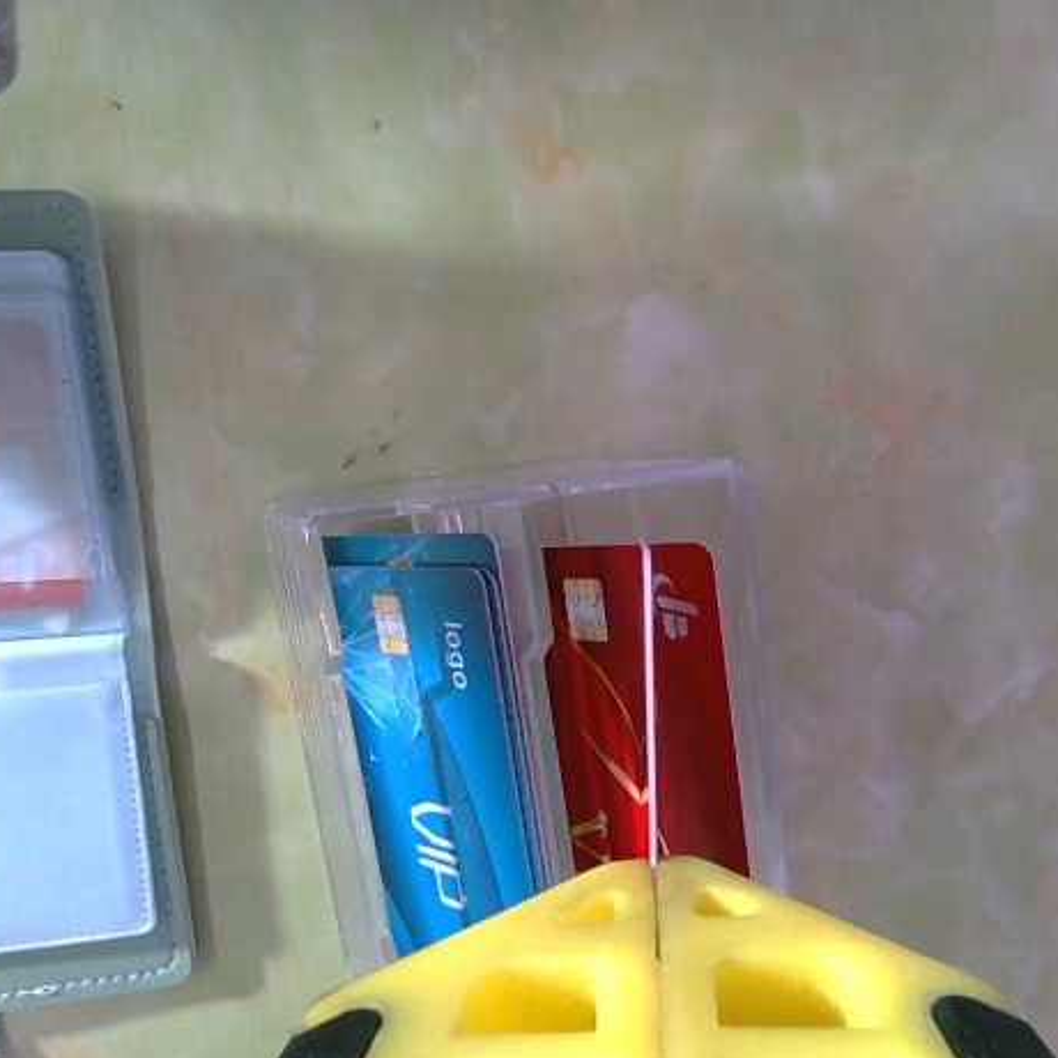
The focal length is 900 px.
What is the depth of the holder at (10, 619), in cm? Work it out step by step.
Real span ≈ 16.0 cm
Edges: (45, 1001), (46, 194)
Span in the image = √((46 - 45)² + (1001 - 194)²) = 807 px
Depth = focal length · real span / span in the image = 900 · 16.0 / 807 = 17.8 cm
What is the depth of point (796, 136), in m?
0.189
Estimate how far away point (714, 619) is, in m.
0.134
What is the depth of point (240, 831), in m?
0.188
